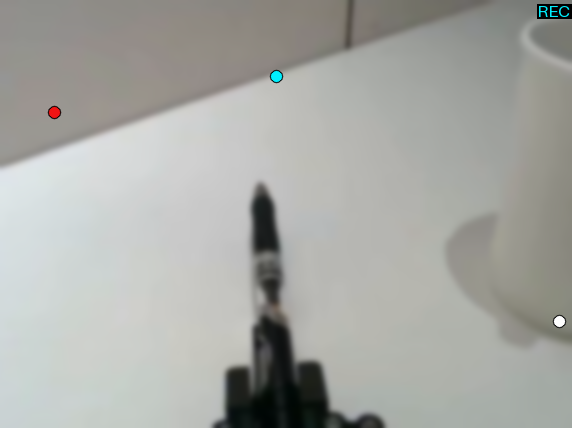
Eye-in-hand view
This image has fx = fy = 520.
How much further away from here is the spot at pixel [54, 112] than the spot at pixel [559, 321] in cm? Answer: 12 cm
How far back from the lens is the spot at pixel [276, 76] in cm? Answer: 46 cm
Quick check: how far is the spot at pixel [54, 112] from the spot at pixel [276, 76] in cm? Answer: 20 cm
